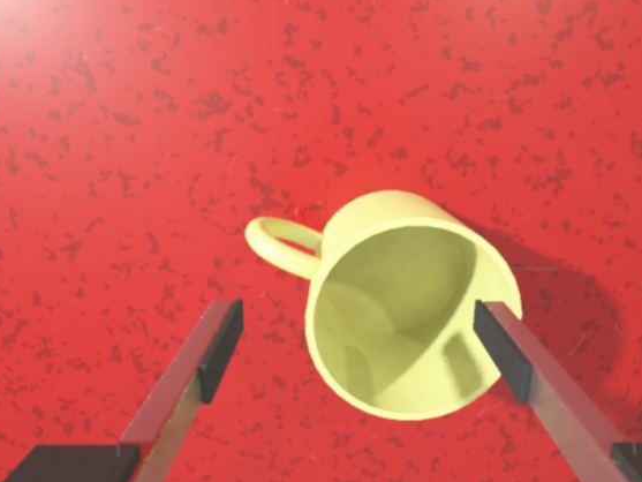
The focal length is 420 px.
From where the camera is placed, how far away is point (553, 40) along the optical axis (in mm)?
216

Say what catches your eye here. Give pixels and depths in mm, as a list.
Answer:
- mug [394,302]: 253 mm

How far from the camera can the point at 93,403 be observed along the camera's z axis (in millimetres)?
281

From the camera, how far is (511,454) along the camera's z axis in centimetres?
28.2

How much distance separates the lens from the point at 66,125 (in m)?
0.24

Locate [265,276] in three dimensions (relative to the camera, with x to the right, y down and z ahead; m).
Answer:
(-0.033, 0.021, 0.256)

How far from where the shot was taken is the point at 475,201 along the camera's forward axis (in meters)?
0.24

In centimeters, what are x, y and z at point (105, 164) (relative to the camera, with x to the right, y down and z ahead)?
(-12.1, -4.4, 24.3)

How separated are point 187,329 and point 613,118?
0.918 ft

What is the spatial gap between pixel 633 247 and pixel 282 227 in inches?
8.27

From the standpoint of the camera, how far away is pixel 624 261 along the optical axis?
24.6 centimetres

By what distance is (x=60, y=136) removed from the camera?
0.786 ft

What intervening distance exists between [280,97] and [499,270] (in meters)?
0.14

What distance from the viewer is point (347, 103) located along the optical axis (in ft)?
0.75
